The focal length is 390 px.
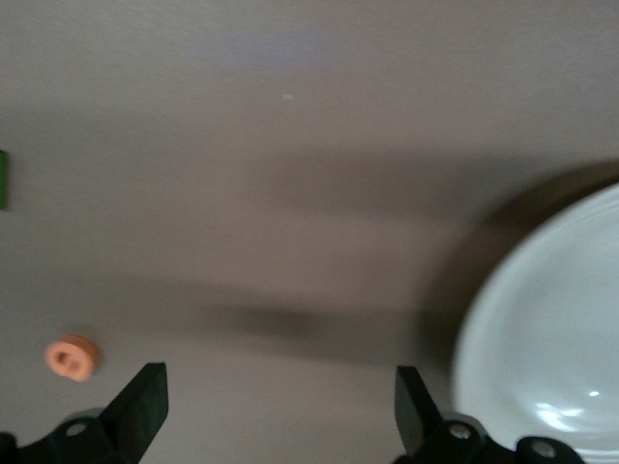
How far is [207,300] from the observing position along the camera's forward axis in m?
0.21

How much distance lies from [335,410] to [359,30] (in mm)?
206

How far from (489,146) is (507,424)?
15.5 cm

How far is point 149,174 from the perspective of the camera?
7.52 inches

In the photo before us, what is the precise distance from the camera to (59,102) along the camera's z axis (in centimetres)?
18.2

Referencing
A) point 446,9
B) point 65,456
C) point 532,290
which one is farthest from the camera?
point 532,290

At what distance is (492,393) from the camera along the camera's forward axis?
0.686 feet

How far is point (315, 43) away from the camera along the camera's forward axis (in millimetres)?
168

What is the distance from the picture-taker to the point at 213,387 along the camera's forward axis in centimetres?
23.3

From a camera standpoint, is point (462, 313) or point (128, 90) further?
point (462, 313)

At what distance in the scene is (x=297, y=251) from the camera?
0.20m

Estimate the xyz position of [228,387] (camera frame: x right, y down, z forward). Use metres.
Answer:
(-0.049, 0.094, 0.232)

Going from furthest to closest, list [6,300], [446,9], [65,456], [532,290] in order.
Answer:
1. [6,300]
2. [532,290]
3. [446,9]
4. [65,456]

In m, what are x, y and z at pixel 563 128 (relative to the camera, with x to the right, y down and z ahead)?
(0.115, -0.047, 0.173)

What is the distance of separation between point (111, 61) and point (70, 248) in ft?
0.33

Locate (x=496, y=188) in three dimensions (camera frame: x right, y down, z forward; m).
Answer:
(0.089, -0.020, 0.184)

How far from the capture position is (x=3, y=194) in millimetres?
199

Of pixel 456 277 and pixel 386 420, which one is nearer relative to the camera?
pixel 456 277

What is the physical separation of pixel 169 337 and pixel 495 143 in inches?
7.85

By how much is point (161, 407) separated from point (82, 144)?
129 millimetres

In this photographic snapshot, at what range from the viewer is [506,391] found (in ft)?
0.69

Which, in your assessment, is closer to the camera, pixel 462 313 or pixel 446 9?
pixel 446 9

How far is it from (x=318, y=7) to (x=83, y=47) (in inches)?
4.20
